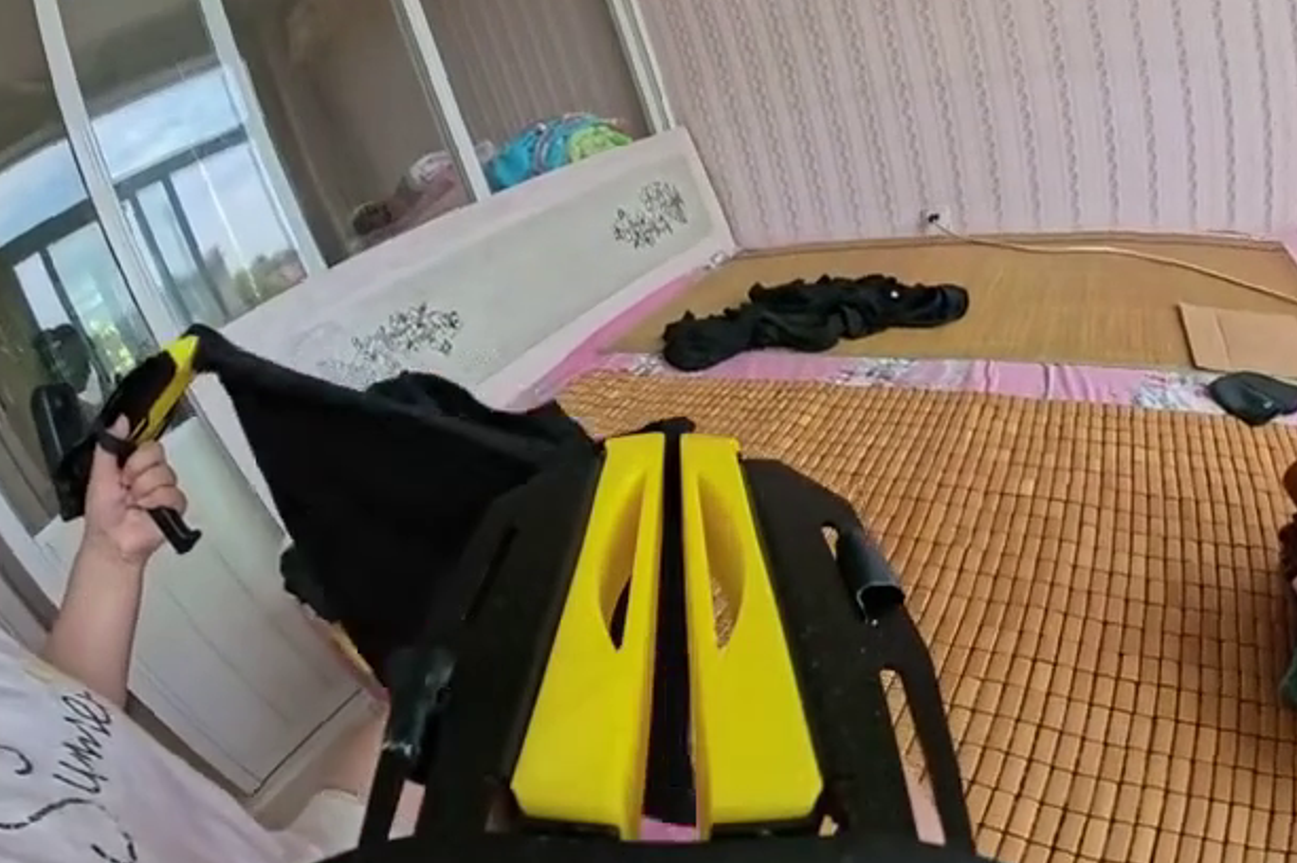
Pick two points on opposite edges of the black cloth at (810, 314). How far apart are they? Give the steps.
Physical size ≈ 85.5 cm
Edge pixels: (664, 338), (962, 291)
Size in pixels = sqrt((962 - 664)^2 + (338 - 291)^2) = 302 px
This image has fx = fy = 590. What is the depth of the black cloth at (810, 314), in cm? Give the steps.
Distance from the camera = focal length * physical size / size in pixels = 590 * 85.5 / 302 = 167.0 cm
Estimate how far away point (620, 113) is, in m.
2.45
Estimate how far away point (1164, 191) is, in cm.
146.6
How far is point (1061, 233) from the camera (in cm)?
168.6
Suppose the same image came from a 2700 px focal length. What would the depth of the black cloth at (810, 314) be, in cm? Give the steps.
Distance from the camera = focal length * physical size / size in pixels = 2700 * 85.5 / 302 = 764.4 cm
